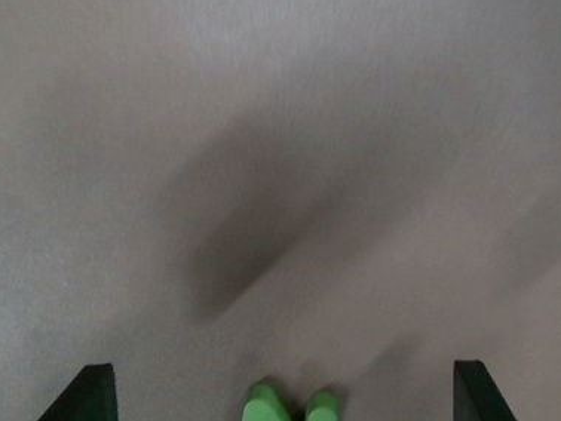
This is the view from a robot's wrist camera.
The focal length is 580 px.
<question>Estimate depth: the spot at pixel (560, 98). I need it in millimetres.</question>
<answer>165</answer>
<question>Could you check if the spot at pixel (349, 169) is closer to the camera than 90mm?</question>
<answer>no</answer>
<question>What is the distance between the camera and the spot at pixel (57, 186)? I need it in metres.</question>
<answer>0.175</answer>
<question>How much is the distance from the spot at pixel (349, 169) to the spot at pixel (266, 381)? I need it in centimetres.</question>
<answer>7.5</answer>
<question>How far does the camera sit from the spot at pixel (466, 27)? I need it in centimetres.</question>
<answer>16.0</answer>
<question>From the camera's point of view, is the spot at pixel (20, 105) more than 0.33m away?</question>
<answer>no</answer>
